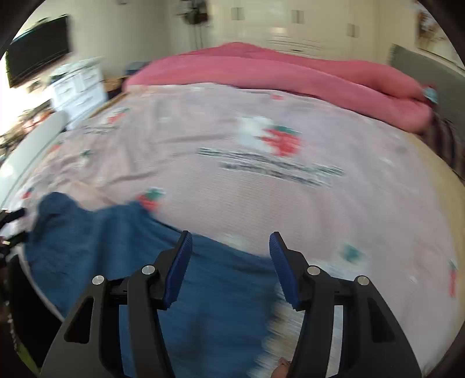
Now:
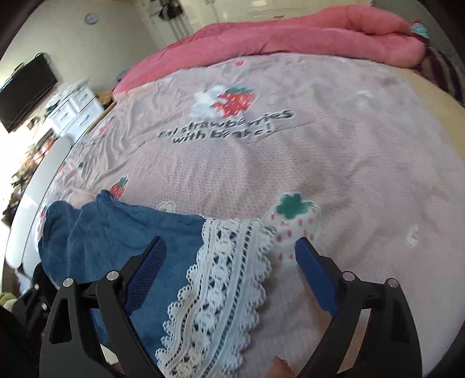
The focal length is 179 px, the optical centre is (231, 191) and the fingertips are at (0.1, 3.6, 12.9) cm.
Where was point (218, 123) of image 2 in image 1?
[272, 161]
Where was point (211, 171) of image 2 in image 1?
[277, 212]
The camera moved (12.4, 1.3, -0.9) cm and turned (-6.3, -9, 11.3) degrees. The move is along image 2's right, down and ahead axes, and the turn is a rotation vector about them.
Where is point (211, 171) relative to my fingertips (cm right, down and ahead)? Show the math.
Match in image 1: (277, 212)
Lens distortion: small
With the camera's turn undone = (277, 212) rotated by (6.3, 9, -11.3) degrees = (310, 180)
Disparity in x = 310 - 211 = 99 px
Pixels from centre = 310 - 231 = 79 px
Depth = (focal length × move right - pixels from centre × move ahead) / disparity = (179 × 12.4 - 79 × (-0.9)) / 99 = (2219.6 - (-71.1)) / 99 = 2290.7 / 99 = 23.1 cm
Right of the camera = (x - centre x) × depth / focal length = (211 - 231) × 23.1 / 179 = -2.6 cm
Down from the camera = (y - centre y) × depth / focal length = (171 - 191) × 23.1 / 179 = -2.6 cm
From the fingertips = (right, down, depth) - fingertips = (-2.6, -2.6, 23.1) - (0.1, 3.6, 12.9) = (-2.7, -6.2, 10.2) cm
Between the fingers? no
